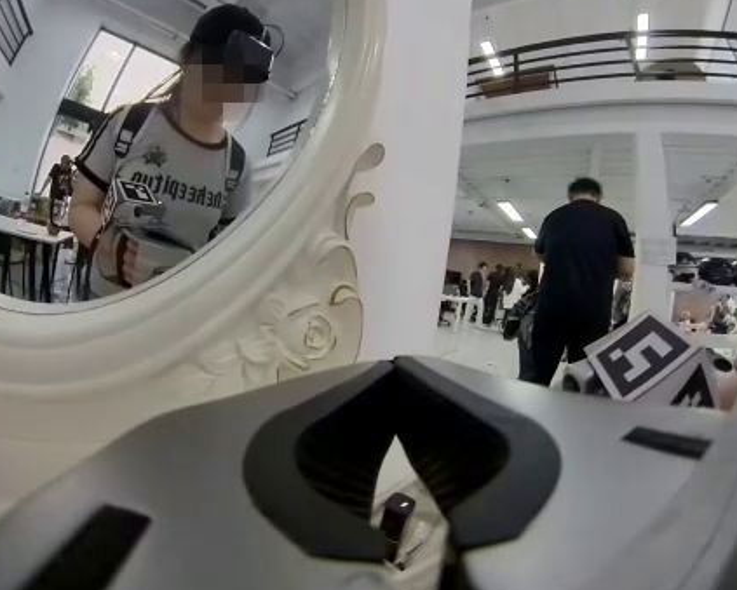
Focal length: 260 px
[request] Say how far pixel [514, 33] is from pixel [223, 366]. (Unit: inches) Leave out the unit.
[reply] 131.8
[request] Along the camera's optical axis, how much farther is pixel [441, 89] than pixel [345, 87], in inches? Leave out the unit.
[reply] 8.3
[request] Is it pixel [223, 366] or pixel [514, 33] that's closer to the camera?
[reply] pixel [223, 366]
